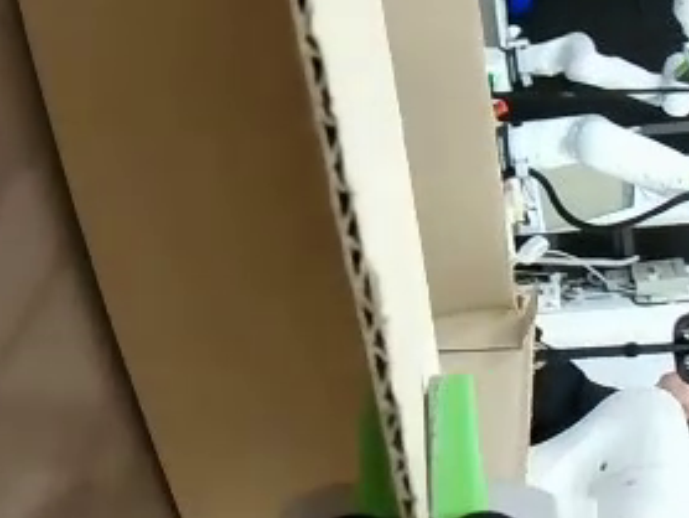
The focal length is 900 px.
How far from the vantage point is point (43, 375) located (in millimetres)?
224

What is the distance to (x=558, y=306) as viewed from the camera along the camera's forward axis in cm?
532.0

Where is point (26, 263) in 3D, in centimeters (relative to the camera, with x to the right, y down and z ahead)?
(-8.1, 0.2, 21.9)

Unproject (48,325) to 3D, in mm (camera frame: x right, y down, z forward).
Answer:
(-78, 18, 227)

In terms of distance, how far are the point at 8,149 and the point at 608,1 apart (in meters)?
4.781

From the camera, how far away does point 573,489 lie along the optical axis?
913 millimetres

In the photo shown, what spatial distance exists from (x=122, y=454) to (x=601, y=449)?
765mm

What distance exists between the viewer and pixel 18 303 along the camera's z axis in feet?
0.708

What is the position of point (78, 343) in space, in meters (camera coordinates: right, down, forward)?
(-0.073, 0.024, 0.238)

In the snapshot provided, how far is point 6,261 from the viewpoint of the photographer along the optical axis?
0.696 ft

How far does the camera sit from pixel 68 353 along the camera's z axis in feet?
0.769

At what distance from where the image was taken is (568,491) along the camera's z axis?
91.2cm

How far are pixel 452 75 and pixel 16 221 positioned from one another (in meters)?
0.316

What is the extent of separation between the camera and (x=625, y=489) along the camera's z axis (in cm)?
88.6

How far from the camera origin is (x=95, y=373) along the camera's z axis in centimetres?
24.4
